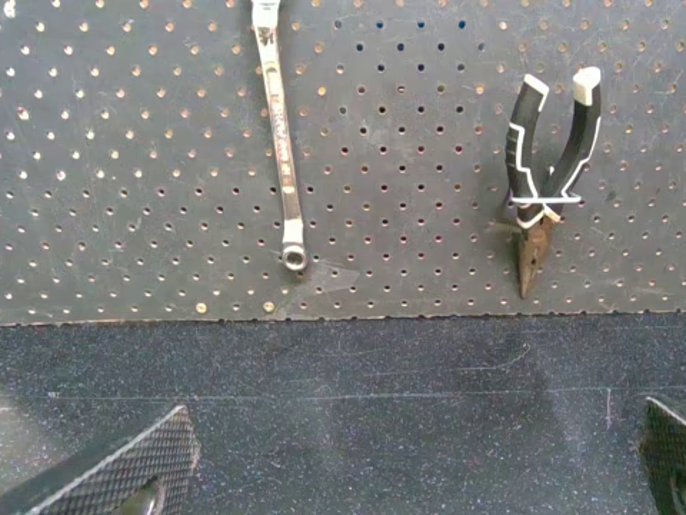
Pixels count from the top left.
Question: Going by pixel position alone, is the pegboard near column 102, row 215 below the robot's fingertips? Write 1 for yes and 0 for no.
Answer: 0

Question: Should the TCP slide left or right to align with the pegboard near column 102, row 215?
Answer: left

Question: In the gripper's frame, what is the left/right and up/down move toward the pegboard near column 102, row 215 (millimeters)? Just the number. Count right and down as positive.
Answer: [-233, 45]

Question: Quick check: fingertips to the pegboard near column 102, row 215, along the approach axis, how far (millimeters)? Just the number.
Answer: 223

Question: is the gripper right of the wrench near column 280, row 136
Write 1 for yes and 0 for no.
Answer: 1

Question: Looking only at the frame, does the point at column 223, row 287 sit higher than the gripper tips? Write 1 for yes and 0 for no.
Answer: 1

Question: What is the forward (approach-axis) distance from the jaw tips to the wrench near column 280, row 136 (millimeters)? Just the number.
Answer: 229

